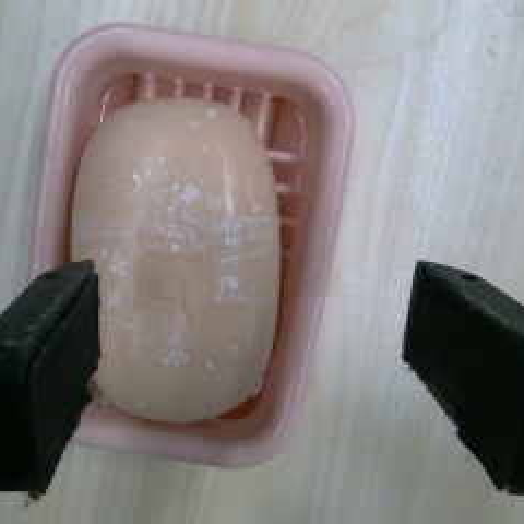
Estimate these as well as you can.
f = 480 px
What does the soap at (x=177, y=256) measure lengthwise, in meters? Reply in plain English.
Measured end to end, the soap at (x=177, y=256) is approximately 0.086 m.
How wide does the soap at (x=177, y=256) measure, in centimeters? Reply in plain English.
The true width of the soap at (x=177, y=256) is 5.5 cm.
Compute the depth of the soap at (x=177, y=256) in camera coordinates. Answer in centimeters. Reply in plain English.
The estimated depth of the soap at (x=177, y=256) from the camera is 11.9 cm.
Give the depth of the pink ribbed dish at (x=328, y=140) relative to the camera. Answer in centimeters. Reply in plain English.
The camera is separated from the pink ribbed dish at (x=328, y=140) by 12.7 cm.
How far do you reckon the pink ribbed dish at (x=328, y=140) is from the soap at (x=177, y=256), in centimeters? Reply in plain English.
From the pink ribbed dish at (x=328, y=140) to the soap at (x=177, y=256) it is 5.1 cm.
